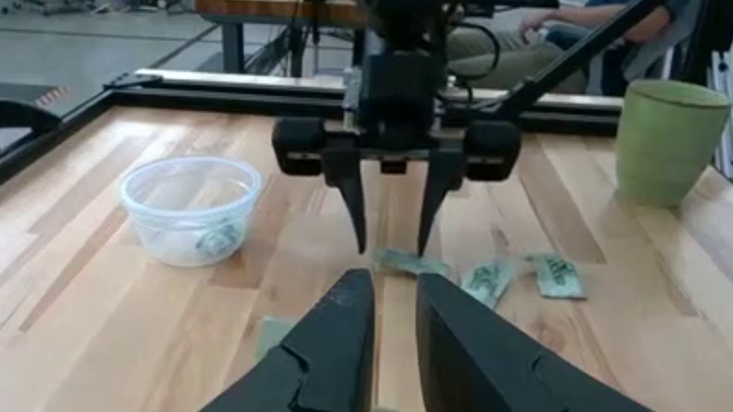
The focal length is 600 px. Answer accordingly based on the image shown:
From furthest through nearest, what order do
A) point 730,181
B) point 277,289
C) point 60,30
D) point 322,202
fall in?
point 60,30 → point 730,181 → point 322,202 → point 277,289

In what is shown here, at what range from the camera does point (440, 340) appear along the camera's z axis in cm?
8.8

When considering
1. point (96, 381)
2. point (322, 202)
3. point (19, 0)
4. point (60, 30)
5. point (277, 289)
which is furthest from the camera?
point (19, 0)

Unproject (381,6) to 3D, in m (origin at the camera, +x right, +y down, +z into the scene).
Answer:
(0.010, -0.138, 0.414)

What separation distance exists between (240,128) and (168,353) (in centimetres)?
39.9

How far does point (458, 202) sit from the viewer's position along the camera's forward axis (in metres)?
0.557

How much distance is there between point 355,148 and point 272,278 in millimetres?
114

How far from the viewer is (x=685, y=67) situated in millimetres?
728

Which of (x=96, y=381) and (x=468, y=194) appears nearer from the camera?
(x=96, y=381)

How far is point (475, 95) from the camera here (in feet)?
2.696

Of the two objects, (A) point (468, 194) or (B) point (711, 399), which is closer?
(B) point (711, 399)

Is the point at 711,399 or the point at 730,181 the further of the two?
the point at 730,181

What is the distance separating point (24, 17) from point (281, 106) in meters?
4.817

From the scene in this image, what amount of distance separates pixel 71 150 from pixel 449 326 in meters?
0.631

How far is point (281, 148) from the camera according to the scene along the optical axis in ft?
1.503

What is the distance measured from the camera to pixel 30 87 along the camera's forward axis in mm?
3053

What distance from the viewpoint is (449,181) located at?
17.68 inches

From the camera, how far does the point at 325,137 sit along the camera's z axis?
0.456 m

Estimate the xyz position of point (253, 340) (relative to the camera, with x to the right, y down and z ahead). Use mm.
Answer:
(-70, 83, 367)

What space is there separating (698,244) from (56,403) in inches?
19.25

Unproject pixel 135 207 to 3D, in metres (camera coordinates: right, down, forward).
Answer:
(-0.158, 0.001, 0.403)

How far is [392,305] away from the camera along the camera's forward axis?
0.408 meters

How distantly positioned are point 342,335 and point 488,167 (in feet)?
1.357
